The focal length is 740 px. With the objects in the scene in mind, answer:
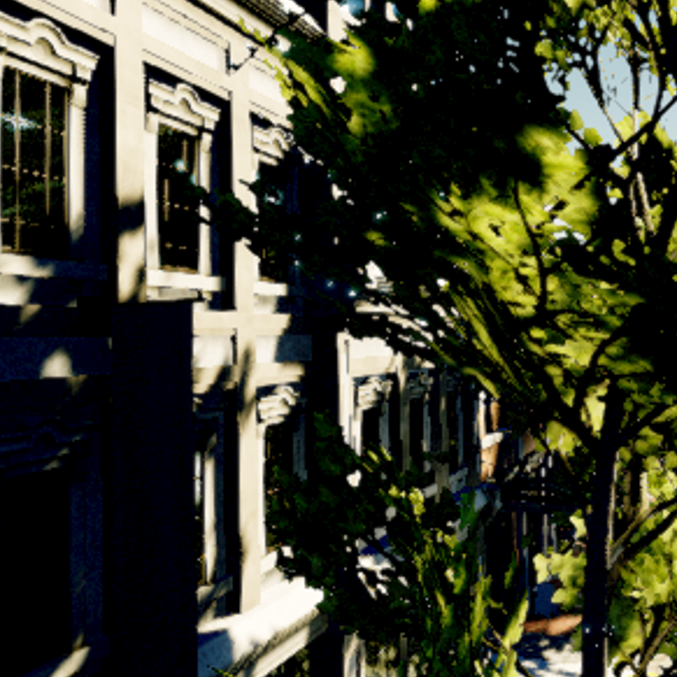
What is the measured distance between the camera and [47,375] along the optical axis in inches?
231

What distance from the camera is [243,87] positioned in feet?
26.3

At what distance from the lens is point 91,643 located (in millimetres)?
6326

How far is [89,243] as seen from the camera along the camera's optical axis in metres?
6.41

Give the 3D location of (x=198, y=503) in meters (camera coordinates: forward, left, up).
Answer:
(7.56, 1.29, -1.56)

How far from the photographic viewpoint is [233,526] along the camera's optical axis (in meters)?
7.84

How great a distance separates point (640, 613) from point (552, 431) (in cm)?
197

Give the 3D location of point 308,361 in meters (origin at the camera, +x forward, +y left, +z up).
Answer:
(9.04, 0.30, -0.24)

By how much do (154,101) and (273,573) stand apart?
5160 mm

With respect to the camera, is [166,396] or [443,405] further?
[443,405]

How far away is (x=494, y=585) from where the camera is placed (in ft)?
54.0

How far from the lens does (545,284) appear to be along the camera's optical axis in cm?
397

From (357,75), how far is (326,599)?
199 inches

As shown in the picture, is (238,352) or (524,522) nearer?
(238,352)

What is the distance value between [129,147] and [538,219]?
13.9ft

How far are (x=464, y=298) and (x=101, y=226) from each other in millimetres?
3340

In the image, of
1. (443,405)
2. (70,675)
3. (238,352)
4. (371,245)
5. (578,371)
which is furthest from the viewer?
(443,405)

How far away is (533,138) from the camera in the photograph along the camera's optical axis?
3.03 meters

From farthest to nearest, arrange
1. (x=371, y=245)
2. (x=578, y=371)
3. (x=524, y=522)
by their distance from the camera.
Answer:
(x=524, y=522) > (x=578, y=371) > (x=371, y=245)

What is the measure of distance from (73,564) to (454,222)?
13.8 feet

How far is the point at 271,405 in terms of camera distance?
8458 millimetres

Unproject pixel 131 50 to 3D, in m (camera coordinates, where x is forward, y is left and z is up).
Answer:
(6.58, 1.75, 2.53)
